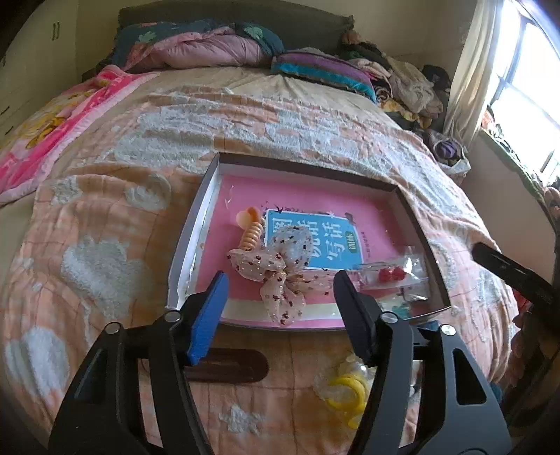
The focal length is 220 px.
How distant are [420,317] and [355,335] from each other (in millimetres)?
165

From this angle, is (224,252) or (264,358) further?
(224,252)

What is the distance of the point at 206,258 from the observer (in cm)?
21.6

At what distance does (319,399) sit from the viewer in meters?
0.145

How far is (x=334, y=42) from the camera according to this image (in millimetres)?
1348

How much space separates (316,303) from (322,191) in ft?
0.587

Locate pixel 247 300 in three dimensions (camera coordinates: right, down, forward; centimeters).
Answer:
(-3.0, 7.4, 19.5)

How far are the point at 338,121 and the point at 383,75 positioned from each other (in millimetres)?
1174

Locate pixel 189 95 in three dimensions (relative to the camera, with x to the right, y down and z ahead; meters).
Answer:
(-0.259, -0.370, 0.507)

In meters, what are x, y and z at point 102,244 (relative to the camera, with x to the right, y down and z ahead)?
(-0.210, 0.026, 0.192)

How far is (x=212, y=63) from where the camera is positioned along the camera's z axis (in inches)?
34.65

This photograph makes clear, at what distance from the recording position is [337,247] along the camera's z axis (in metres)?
0.255

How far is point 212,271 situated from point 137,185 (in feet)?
0.565

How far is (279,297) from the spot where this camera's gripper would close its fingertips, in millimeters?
46

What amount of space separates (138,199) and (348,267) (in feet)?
0.922

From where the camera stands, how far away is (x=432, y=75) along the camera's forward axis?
1.246m

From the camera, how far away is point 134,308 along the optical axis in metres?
0.160

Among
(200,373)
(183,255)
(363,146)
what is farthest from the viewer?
(363,146)

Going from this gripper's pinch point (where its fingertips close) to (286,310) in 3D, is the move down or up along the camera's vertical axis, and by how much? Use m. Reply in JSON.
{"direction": "down", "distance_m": 0.037}

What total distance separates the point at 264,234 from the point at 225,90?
1.733ft

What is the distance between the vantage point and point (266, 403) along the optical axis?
0.137 metres

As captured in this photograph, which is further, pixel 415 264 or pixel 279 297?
pixel 415 264

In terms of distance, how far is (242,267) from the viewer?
0.185 m

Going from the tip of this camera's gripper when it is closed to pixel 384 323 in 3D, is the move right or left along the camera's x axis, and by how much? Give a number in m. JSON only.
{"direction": "right", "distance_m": 0.039}

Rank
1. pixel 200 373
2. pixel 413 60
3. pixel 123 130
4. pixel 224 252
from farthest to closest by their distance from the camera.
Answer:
1. pixel 413 60
2. pixel 123 130
3. pixel 224 252
4. pixel 200 373

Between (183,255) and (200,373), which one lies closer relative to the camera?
(200,373)

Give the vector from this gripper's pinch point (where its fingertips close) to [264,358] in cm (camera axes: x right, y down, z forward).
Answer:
(-1.2, 7.8, 2.3)
